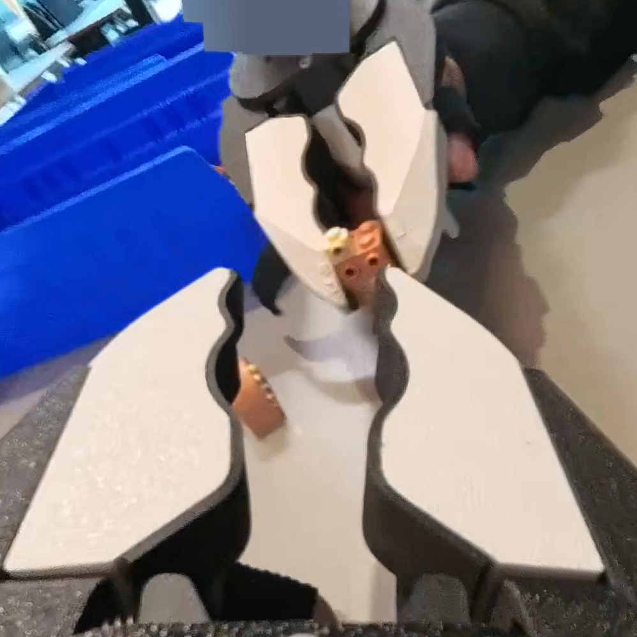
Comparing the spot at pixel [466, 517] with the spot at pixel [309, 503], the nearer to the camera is the spot at pixel [466, 517].
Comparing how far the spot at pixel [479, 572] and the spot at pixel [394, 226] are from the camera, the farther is the spot at pixel [394, 226].
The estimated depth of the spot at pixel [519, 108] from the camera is 31.0 centimeters.
